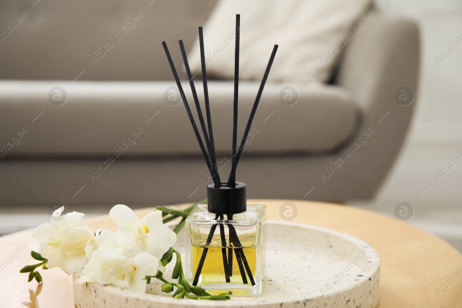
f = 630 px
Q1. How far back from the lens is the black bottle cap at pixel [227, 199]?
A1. Around 47.1 centimeters.

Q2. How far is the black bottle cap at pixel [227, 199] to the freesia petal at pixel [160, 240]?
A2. Around 5.8 centimeters.

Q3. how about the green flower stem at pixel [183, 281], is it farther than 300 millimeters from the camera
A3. Yes.

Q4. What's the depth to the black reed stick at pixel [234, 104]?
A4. Around 48.2 centimeters.

